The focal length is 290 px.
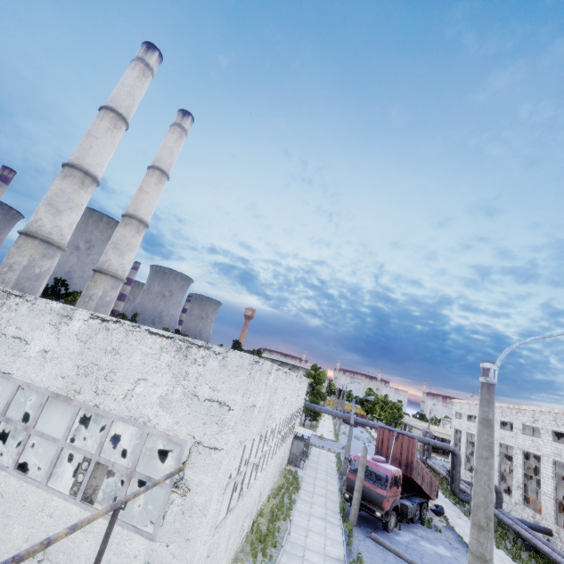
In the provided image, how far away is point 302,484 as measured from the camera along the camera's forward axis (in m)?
22.9

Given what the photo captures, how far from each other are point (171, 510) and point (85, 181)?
2393cm

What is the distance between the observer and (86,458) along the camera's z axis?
8665 millimetres

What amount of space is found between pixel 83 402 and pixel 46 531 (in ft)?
11.1

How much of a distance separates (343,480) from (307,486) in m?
4.13

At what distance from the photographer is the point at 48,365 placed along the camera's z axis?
9.84 metres

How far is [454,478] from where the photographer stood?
2867 cm

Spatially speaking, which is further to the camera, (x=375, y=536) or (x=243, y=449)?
(x=375, y=536)

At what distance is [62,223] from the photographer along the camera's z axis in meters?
21.3

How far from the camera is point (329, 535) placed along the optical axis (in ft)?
52.8

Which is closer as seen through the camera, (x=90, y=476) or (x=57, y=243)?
(x=90, y=476)

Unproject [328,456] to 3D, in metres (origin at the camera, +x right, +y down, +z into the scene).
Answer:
(5.60, 21.18, 34.50)

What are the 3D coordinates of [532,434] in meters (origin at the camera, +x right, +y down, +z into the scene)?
(28.56, 17.43, 32.50)

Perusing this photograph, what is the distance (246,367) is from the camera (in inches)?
345

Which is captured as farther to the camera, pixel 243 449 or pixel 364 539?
pixel 364 539

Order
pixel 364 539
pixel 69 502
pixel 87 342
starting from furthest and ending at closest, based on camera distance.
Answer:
pixel 364 539 > pixel 87 342 > pixel 69 502

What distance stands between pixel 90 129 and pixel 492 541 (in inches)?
1243

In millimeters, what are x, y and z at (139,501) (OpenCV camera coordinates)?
(-6910, 10636, 13824)

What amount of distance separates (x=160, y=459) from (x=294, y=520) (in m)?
9.82

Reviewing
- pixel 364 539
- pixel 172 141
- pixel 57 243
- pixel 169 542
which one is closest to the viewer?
pixel 169 542

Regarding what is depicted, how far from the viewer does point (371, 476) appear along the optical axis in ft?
69.0

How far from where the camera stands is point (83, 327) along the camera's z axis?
33.3ft

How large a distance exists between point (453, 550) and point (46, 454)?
24.9 m
